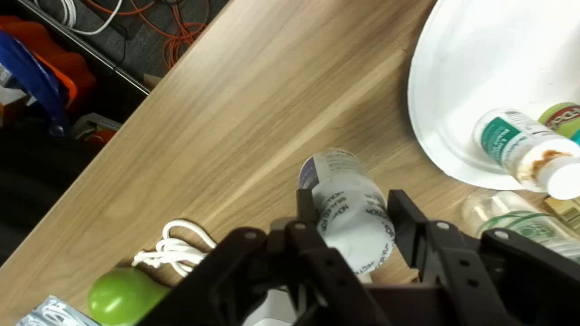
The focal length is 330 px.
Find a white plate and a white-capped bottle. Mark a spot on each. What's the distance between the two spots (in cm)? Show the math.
White plate: pixel (496, 59), depth ≈ 26.7 cm
White-capped bottle: pixel (534, 153), depth ≈ 22.6 cm
Difference across the image ≈ 7.7 cm
Depth difference = 26.7 − 22.6 = 4.1 cm
Total distance = √(difference across the image² + depth difference²) = √(7.7² + 4.1²) = 8.7 cm
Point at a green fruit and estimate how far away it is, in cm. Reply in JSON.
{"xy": [125, 293], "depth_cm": 37.0}
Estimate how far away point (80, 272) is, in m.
0.42
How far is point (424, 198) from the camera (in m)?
0.34
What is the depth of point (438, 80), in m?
0.27
